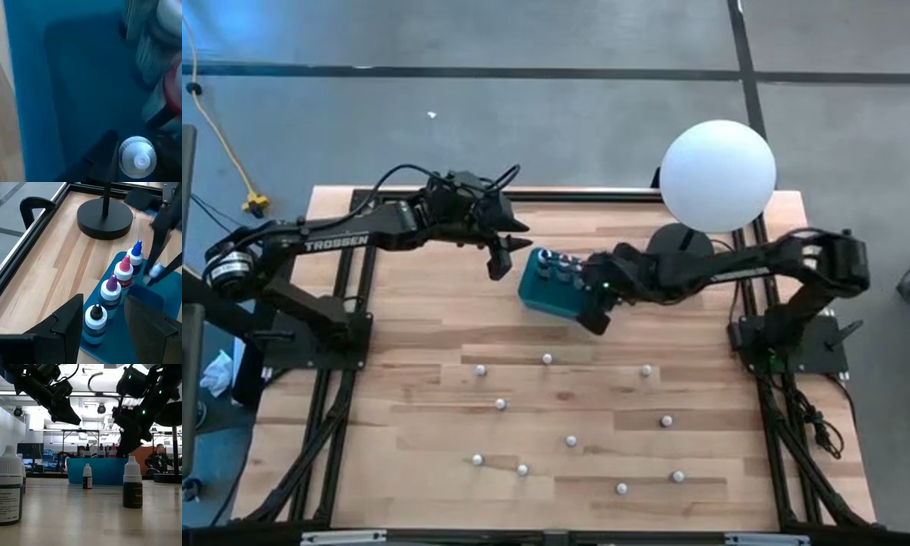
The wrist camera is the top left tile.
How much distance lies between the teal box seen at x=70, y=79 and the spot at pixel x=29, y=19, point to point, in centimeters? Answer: ~7.2 cm.
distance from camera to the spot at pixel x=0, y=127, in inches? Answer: ~7.5 in.
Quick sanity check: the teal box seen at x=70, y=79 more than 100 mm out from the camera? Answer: Yes.
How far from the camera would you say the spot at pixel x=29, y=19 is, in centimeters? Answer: ~21.9 cm.
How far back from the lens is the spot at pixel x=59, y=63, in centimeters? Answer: ~20.4 cm.
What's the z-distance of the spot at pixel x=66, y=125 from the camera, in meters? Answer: ~0.187 m.
